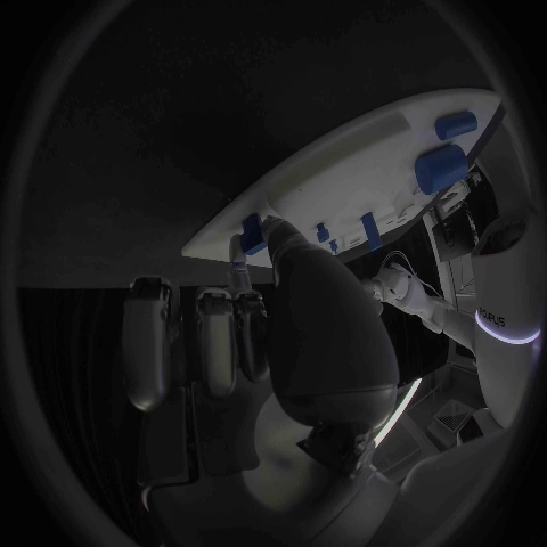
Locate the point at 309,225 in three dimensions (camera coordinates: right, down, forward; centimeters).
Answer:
(4.3, -4.1, 16.0)

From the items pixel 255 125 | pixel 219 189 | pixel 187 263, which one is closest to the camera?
pixel 255 125

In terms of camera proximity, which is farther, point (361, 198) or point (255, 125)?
point (361, 198)

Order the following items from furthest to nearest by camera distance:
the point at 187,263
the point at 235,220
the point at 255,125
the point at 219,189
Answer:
the point at 187,263 → the point at 235,220 → the point at 219,189 → the point at 255,125

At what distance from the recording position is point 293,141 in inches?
3.52

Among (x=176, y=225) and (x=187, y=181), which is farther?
(x=176, y=225)

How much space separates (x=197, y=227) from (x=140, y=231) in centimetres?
5.7

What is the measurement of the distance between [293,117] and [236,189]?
0.062m

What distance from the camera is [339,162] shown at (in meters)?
0.088

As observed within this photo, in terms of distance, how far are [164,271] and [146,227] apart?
0.333 feet

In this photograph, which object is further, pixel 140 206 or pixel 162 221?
pixel 162 221

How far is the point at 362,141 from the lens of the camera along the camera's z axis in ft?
0.258

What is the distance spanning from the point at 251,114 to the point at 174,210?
85 millimetres

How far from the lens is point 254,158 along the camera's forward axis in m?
0.095

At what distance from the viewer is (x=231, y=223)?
0.140 m

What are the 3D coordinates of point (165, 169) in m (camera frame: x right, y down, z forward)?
(-0.066, -0.053, 0.076)

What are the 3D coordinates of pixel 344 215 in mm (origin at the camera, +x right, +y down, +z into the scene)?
(86, -52, 159)

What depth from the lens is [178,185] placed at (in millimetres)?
91

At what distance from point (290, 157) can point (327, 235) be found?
82 millimetres

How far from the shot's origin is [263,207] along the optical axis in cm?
13.1

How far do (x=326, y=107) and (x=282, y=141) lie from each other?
0.034 metres

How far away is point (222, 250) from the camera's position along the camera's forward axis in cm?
18.3

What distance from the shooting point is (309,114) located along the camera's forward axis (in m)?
0.073
